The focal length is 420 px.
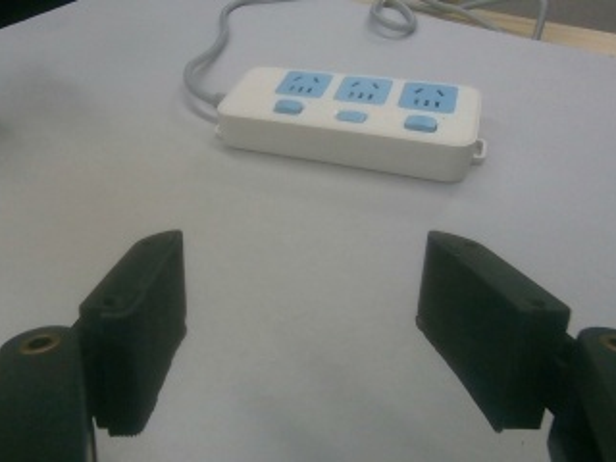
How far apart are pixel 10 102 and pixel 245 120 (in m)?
0.250

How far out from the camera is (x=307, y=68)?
37.7 centimetres

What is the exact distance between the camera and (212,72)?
0.380m

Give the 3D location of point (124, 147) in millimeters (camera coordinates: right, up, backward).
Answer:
(-139, 64, -305)

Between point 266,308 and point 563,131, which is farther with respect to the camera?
point 563,131

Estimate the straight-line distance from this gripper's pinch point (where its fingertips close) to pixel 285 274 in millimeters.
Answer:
110

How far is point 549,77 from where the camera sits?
0.348m

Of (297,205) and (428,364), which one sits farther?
(297,205)

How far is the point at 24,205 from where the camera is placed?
26.4cm

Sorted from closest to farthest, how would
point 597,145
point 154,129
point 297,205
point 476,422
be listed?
1. point 476,422
2. point 297,205
3. point 597,145
4. point 154,129

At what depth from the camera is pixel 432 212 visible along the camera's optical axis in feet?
0.819

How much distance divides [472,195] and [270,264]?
0.422 feet

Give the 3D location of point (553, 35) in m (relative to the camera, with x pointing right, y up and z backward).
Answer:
(0.243, 0.195, -0.440)

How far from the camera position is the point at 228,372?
184mm

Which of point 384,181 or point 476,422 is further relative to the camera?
point 384,181

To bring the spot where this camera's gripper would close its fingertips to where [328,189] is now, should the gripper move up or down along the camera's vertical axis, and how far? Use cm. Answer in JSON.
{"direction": "up", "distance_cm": 3.2}

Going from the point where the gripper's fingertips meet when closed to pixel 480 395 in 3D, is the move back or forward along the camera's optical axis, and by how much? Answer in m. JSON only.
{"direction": "back", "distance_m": 0.031}

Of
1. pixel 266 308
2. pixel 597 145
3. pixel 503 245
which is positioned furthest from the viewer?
pixel 597 145

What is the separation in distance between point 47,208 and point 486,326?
0.276m

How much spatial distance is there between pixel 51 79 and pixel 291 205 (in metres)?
0.303

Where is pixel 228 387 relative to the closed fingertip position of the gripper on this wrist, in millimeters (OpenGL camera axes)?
(-32, -62, -66)

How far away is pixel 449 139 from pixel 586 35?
30.8cm

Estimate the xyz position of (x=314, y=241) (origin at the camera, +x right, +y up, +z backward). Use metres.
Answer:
(0.003, -0.006, -0.236)

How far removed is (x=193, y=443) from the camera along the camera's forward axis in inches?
6.43

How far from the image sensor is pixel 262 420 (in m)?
0.170

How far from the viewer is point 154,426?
6.60 inches

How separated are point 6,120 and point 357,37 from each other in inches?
13.08
